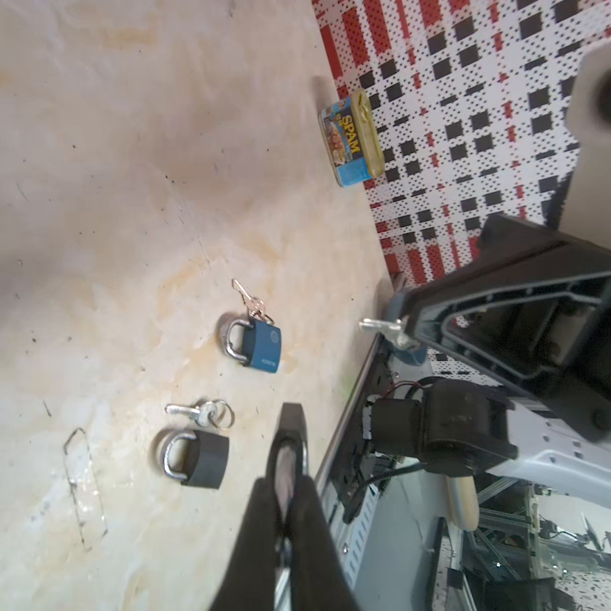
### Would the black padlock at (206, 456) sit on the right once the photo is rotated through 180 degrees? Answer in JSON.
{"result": "yes"}

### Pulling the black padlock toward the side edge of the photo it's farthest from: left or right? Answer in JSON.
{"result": "right"}

